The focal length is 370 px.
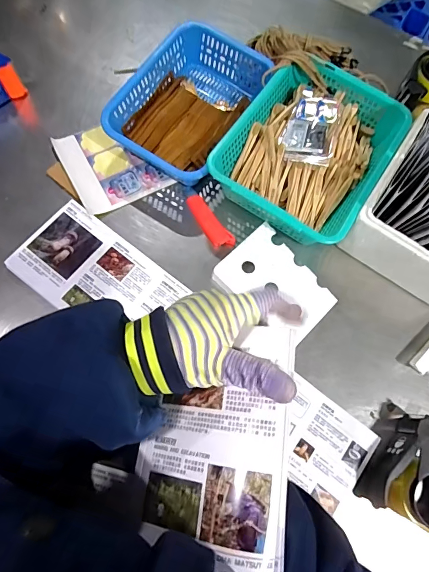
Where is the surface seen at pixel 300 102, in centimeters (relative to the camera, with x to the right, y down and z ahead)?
(16.7, -35.7, 71.3)

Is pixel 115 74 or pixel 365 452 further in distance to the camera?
pixel 115 74

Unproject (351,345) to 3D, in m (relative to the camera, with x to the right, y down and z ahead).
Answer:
(0.242, 0.105, 0.647)

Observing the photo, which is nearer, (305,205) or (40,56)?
(305,205)

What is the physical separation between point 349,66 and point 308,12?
9.30 inches

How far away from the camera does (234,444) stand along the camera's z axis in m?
0.262

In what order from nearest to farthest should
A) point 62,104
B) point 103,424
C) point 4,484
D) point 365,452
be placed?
point 4,484 < point 103,424 < point 365,452 < point 62,104

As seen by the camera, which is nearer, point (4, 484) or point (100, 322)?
point (4, 484)

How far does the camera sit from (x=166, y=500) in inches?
10.59

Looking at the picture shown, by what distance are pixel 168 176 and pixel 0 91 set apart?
0.385m

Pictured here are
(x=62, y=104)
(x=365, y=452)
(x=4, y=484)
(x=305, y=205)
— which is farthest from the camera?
(x=62, y=104)

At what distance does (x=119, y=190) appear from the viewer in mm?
714

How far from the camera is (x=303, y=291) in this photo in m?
0.647

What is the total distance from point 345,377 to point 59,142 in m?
0.710

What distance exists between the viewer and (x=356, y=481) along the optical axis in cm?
56.8

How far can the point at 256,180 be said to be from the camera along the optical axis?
0.696m

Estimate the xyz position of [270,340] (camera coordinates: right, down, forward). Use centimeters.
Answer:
(4.4, 4.2, 28.4)

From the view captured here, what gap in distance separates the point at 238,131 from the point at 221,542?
610 mm

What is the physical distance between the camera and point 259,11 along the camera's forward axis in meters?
0.932

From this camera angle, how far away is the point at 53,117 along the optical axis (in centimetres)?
78.3

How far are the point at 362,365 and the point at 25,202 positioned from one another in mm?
688

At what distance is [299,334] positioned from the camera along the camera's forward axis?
25.08 inches

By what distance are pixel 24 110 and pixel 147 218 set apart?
0.375m
